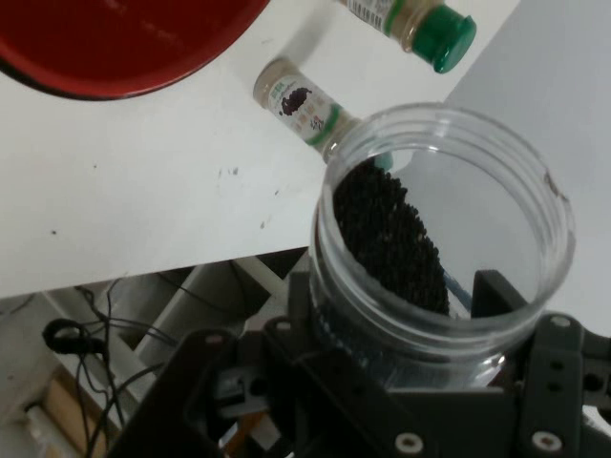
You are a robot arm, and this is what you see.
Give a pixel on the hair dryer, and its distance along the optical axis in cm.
I don't see any hair dryer in this image.

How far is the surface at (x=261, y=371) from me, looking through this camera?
approx. 13.8 centimetres

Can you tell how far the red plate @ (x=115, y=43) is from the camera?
approx. 22.3 centimetres

